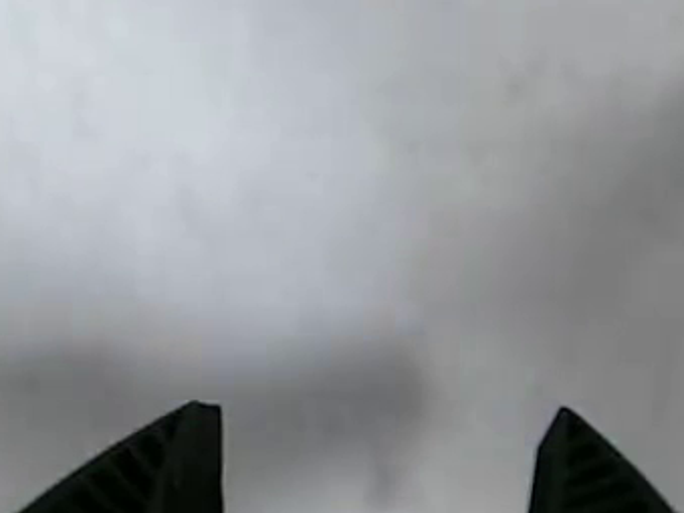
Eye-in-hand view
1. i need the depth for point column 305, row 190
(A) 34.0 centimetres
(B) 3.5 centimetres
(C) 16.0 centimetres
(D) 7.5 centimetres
(C) 16.0 centimetres
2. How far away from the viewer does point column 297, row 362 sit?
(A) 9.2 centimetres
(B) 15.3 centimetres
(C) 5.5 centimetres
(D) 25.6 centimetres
(B) 15.3 centimetres
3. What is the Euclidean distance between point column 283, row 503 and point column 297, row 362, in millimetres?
23 millimetres.
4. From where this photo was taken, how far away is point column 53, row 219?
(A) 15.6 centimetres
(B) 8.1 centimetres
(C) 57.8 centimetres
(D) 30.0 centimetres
(A) 15.6 centimetres
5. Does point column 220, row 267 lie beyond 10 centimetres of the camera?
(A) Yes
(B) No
(A) Yes
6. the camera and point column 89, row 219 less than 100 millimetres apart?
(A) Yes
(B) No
(B) No
